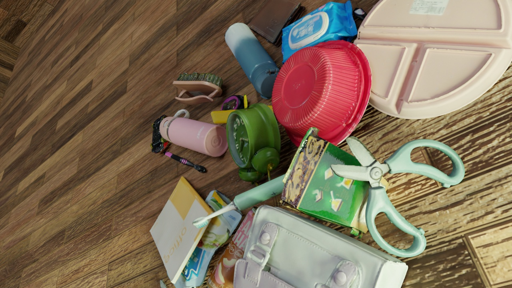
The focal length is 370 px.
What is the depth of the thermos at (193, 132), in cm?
81.6
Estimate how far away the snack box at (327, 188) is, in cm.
50.6
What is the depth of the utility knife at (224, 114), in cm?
72.5
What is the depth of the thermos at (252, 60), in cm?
77.5
